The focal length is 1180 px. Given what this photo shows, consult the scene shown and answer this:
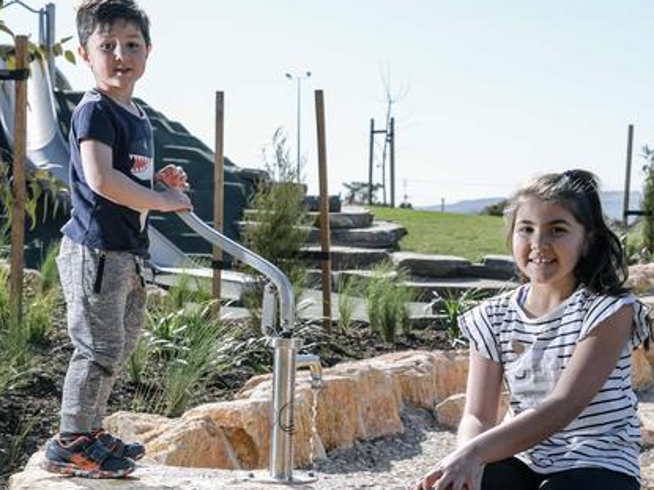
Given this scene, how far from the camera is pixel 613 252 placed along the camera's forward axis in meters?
2.35

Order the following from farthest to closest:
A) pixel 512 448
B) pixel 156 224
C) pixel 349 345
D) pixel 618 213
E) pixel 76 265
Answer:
pixel 618 213 → pixel 156 224 → pixel 349 345 → pixel 76 265 → pixel 512 448

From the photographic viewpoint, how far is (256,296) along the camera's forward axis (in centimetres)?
699

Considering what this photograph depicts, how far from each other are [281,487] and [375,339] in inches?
172

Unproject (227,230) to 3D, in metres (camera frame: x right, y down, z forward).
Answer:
(-1.01, -0.14, 12.08)

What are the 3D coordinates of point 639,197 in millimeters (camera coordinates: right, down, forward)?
(3925, -595, 14814)

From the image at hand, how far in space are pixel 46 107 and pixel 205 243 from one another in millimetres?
3220

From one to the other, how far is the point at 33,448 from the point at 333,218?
7.78 metres

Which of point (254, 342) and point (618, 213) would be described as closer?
point (254, 342)

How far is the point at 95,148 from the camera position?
305cm

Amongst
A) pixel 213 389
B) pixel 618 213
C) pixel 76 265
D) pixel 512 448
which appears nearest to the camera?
pixel 512 448

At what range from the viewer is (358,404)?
17.1 ft

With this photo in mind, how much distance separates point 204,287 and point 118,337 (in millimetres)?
4008

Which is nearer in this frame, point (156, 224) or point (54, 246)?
point (54, 246)

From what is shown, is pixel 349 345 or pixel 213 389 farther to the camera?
pixel 349 345

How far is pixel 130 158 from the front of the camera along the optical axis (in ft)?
10.4

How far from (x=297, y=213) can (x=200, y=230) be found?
4276mm

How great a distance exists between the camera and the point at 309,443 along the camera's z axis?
474cm

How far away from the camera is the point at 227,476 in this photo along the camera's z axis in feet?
10.1

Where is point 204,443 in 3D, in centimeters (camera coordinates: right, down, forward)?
(-42, 68, 408)

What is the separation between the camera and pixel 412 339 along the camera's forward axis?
292 inches

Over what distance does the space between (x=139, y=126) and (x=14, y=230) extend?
2.55 meters

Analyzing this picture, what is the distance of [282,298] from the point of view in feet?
9.52
